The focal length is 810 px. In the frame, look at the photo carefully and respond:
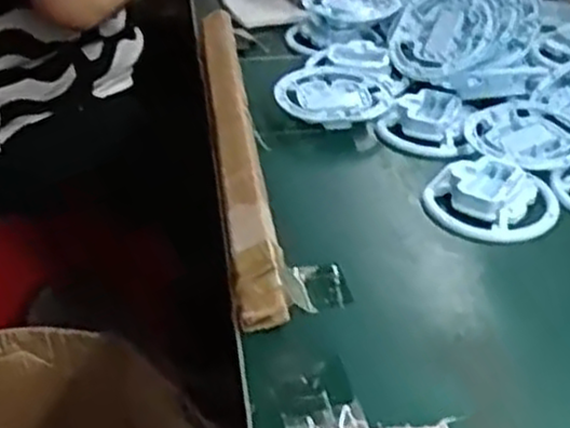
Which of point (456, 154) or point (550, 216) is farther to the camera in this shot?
point (456, 154)

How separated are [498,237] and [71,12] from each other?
559 mm

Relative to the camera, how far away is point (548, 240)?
0.601m

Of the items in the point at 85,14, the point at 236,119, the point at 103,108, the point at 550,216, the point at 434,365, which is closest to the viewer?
the point at 434,365

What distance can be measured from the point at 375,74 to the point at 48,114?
1.467ft

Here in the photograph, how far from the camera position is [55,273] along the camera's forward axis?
3.775 feet

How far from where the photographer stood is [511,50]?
0.810m

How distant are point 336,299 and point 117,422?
15.47 inches

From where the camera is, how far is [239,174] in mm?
633

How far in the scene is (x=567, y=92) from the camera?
754mm

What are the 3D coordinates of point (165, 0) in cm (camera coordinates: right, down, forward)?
(-17.6, -31.4, 120.0)

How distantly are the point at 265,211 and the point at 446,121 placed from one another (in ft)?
0.743

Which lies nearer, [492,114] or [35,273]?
[492,114]

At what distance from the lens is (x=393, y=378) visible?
47.7cm

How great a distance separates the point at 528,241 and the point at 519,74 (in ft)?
0.689

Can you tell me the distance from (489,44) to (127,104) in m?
0.524

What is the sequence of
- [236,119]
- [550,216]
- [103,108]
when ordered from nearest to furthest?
1. [550,216]
2. [236,119]
3. [103,108]

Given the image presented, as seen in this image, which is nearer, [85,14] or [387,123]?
[387,123]

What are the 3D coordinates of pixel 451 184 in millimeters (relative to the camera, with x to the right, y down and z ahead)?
(132, -24, 636)

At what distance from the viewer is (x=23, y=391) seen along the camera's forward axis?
2.649ft

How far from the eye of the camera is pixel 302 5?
962 mm

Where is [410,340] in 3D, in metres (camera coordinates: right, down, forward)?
(0.079, 0.080, 0.507)

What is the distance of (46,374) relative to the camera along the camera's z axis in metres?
0.799
